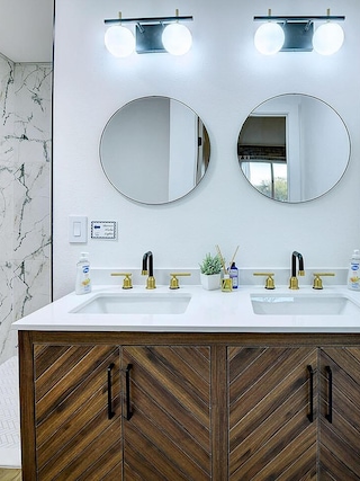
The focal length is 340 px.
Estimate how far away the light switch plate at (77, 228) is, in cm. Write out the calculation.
Opposite edges: (78, 215), (78, 243)
Real span ≈ 14.3 cm
Span in pixels = 243 - 215 = 28 px
Depth = focal length × real span / span in pixels = 340 × 14.3 / 28 = 173.6 cm
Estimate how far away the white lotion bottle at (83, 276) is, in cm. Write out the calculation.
Opposite edges: (83, 252), (83, 294)
Real span ≈ 19.7 cm
Span in pixels = 294 - 252 = 42 px
Depth = focal length × real span / span in pixels = 340 × 19.7 / 42 = 159.5 cm
